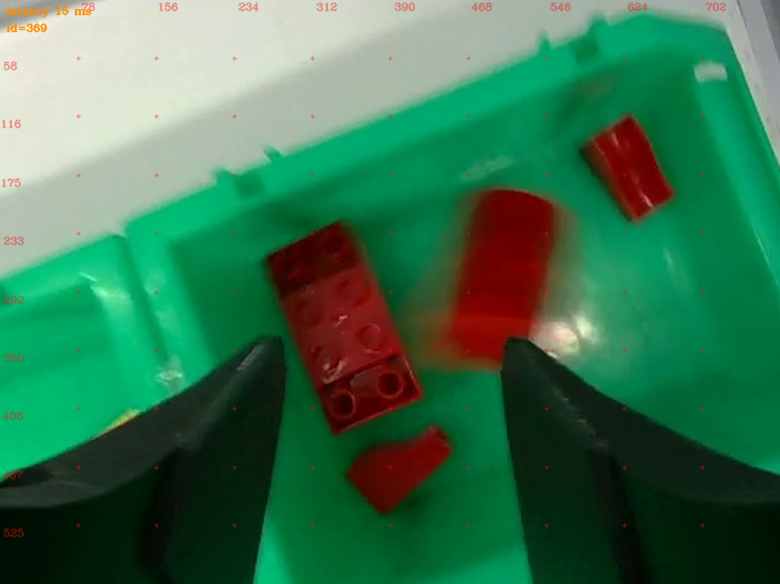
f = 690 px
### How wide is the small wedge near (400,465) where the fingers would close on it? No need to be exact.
17 millimetres

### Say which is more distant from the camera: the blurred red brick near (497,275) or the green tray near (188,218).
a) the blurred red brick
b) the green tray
a)

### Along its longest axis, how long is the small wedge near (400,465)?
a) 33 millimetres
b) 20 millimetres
a)

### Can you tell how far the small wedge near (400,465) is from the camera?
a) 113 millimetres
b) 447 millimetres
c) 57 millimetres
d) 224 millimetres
d)

